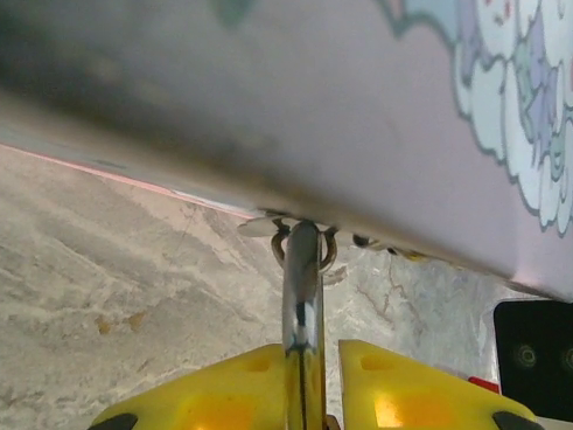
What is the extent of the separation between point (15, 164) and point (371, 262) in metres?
0.140

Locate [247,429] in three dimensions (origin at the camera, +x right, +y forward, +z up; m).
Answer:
(-0.005, 0.062, -0.028)

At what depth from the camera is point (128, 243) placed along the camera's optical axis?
0.329ft

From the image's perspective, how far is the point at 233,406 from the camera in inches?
2.80

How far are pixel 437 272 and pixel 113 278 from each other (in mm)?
196

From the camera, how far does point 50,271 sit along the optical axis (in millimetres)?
88

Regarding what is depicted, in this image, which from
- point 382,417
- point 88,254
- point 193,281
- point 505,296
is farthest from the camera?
point 505,296

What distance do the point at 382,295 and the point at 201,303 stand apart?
104 mm

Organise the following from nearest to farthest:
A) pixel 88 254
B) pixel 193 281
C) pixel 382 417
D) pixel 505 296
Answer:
pixel 382 417, pixel 88 254, pixel 193 281, pixel 505 296

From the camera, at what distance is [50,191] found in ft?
0.282

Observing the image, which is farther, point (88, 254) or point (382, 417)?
point (88, 254)

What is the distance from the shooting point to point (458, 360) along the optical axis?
1.002 ft

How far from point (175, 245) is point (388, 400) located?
6.1cm

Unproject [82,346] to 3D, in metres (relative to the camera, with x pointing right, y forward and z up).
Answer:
(-0.041, 0.096, -0.027)

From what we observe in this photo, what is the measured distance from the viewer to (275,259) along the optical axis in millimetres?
139

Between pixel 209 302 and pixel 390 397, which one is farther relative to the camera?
pixel 209 302

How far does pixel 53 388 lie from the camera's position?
0.092 meters

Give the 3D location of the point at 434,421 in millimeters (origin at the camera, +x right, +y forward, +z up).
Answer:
(20, 63, -28)

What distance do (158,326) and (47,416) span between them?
27 mm

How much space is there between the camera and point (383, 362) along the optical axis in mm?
76

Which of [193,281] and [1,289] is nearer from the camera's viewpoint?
[1,289]

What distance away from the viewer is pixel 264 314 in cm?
14.0
